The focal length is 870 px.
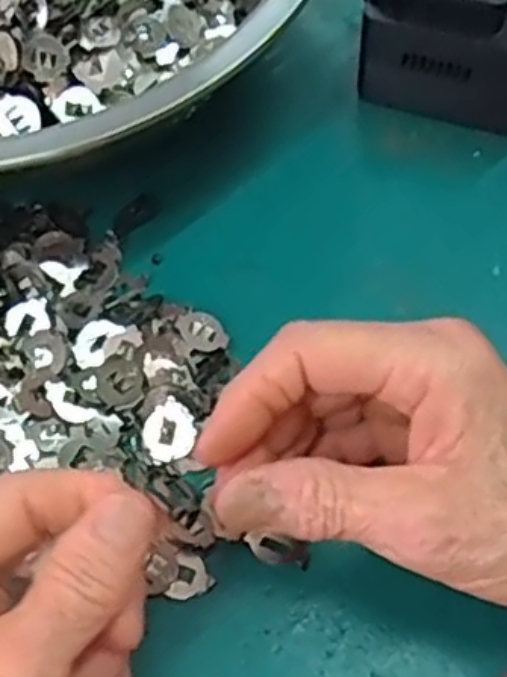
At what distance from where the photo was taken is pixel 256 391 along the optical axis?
0.24 meters

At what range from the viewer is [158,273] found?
34.1 cm

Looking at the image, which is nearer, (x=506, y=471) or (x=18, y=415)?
(x=506, y=471)

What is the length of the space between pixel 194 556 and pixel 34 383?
8.3cm

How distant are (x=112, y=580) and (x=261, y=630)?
7.6cm

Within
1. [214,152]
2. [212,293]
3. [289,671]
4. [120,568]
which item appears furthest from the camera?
[214,152]

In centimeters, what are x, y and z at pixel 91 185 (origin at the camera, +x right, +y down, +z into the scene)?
(-6.8, -6.4, 36.7)

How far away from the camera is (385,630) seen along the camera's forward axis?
275mm

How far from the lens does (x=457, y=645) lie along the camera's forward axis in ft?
0.90

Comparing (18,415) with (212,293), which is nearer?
(18,415)

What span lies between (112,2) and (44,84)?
0.04 m

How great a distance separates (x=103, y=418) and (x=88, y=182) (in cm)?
11.4

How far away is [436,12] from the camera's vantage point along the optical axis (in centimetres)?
32.8

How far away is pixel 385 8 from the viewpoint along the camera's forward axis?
33.5 centimetres

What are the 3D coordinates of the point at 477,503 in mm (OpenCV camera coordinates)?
(57, 42, 223)

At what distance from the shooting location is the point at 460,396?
0.739 ft

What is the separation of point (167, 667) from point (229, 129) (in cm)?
22.9

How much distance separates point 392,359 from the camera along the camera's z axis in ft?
0.75

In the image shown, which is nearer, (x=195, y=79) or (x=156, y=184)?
(x=195, y=79)

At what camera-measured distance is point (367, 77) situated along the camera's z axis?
1.191 feet

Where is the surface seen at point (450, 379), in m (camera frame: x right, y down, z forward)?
(0.051, 0.011, 0.226)

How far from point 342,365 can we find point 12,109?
6.84 inches

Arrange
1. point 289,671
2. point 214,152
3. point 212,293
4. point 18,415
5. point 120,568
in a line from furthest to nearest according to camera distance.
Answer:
point 214,152 > point 212,293 > point 18,415 > point 289,671 > point 120,568
